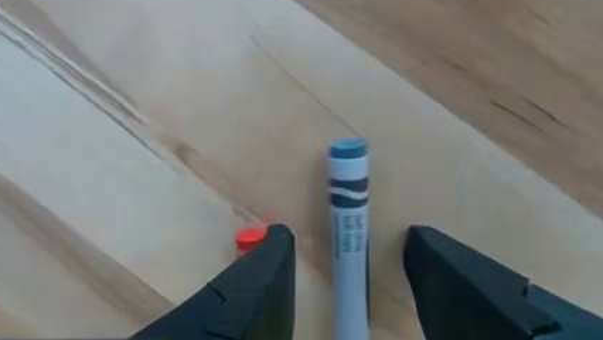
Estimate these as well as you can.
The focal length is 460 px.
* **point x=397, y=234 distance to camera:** 11 cm.
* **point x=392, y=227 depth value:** 11 cm.
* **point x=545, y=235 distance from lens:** 10 cm.
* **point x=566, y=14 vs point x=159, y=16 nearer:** Point x=566, y=14.
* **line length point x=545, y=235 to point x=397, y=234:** 3 cm.
